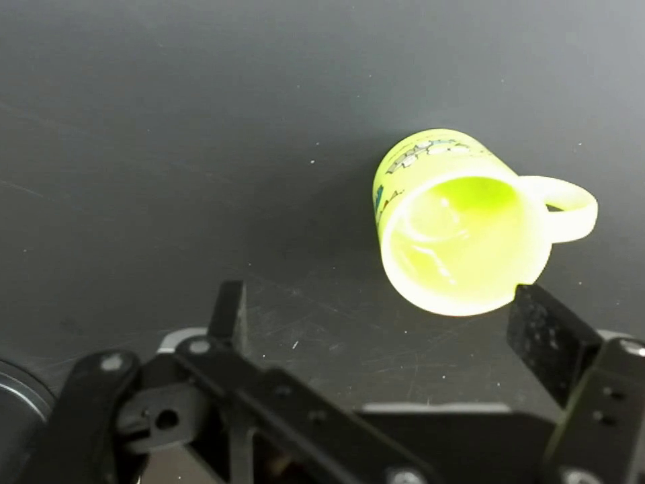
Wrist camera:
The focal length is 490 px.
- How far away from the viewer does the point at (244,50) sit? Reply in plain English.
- It's roughly 30.8 cm from the lens.
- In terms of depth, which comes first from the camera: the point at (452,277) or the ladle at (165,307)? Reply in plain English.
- The camera can't see the ladle from here.
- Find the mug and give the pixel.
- (433,169)
